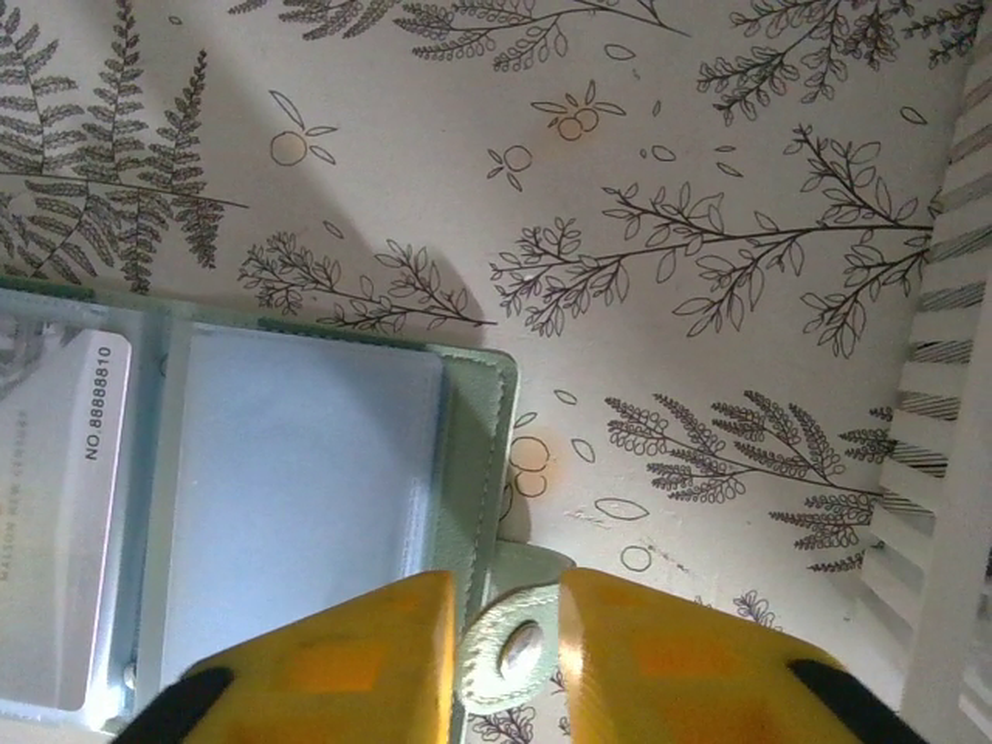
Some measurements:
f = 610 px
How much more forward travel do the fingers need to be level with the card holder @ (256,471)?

3.6 cm

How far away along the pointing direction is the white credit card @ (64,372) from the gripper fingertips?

4.9 cm

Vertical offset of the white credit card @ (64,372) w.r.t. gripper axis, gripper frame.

up by 1.7 cm

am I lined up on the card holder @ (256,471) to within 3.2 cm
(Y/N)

N

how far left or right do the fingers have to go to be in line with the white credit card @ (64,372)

left by 9.5 cm

